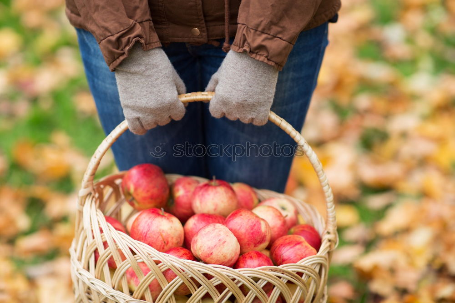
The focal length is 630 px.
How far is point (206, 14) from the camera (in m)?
0.843
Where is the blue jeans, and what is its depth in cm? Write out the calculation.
Position in the image: (205, 130)
Endpoints: (98, 114), (304, 118)
Apparent size = √((304 − 98)² + (118 − 114)²) = 206 px
Real size ≈ 31.7 cm
Distance = focal length × real size / apparent size = 630 × 31.7 / 206 = 96.9 cm
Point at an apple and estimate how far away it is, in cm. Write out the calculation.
Position in the image: (158, 229)
Endpoints: (133, 222), (183, 238)
Apparent size = √((183 − 133)² + (238 − 222)²) = 52 px
Real size ≈ 7.4 cm
Distance = focal length × real size / apparent size = 630 × 7.4 / 52 = 89.7 cm
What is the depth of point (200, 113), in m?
0.994
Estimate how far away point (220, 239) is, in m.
0.853
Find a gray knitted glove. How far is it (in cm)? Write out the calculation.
Position in the image: (149, 89)
Endpoints: (139, 43), (155, 126)
Apparent size = √((155 − 139)² + (126 − 43)²) = 85 px
Real size ≈ 11.0 cm
Distance = focal length × real size / apparent size = 630 × 11.0 / 85 = 81.5 cm
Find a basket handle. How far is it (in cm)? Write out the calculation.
Position in the image: (207, 97)
Endpoints: (100, 144), (324, 173)
Apparent size = √((324 − 100)² + (173 − 144)²) = 226 px
Real size ≈ 31.2 cm
Distance = focal length × real size / apparent size = 630 × 31.2 / 226 = 87.0 cm
